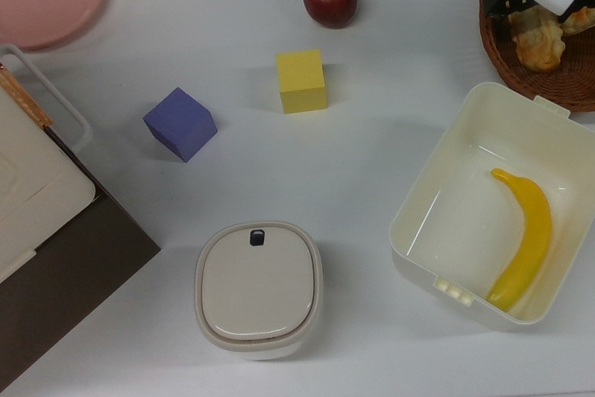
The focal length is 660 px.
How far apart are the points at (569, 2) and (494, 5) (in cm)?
14.5
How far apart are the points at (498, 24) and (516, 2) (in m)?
0.06
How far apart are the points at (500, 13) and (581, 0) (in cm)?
11.1
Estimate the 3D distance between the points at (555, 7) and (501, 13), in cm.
15.4
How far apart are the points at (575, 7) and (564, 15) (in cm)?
4.3
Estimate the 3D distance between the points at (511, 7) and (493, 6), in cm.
2.5
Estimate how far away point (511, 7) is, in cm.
84.5
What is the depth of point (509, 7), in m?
0.85
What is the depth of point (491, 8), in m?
0.84
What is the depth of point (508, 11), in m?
0.85
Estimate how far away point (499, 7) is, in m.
0.84
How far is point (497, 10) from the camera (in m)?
0.86
